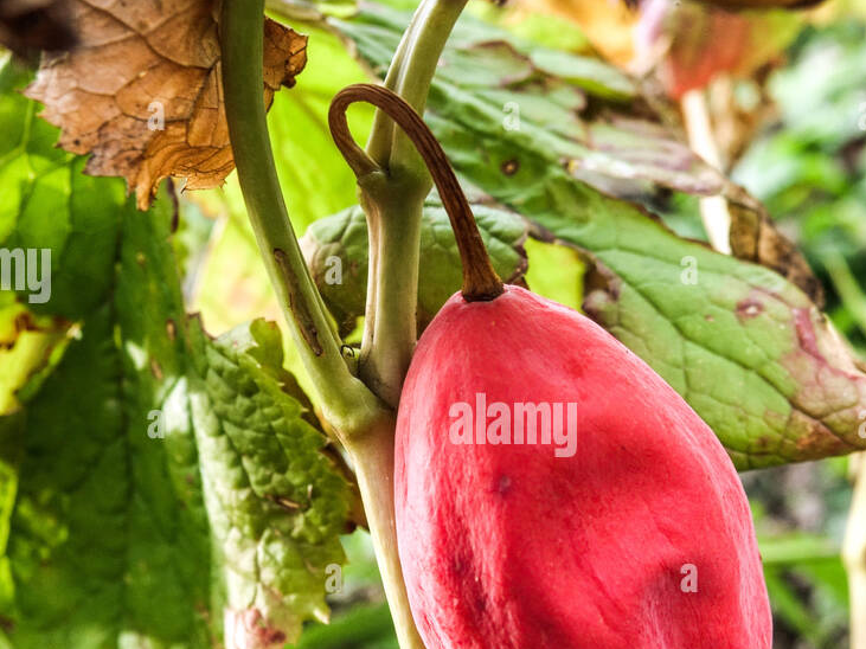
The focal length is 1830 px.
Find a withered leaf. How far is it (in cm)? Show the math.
Location: (769, 245)
Opposite edges: (726, 201), (823, 304)
Span in the image = sqrt((823 - 726)^2 + (304 - 201)^2) = 141 px
Actual span ≈ 1.6 cm
Distance = focal length * actual span / span in the image = 1830 * 1.6 / 141 = 20.8 cm
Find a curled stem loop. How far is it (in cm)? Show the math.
Location: (438, 172)
Opposite edges: (347, 87), (502, 290)
Span in the image = sqrt((502 - 347)^2 + (290 - 87)^2) = 255 px
Actual span ≈ 2.2 cm
Distance = focal length * actual span / span in the image = 1830 * 2.2 / 255 = 15.8 cm
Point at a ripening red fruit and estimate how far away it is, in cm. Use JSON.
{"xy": [573, 547], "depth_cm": 15.2}
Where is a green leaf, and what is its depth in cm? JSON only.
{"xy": [628, 236], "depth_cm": 20.2}
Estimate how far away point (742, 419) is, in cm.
18.5
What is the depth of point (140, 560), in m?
0.22
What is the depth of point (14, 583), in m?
0.22
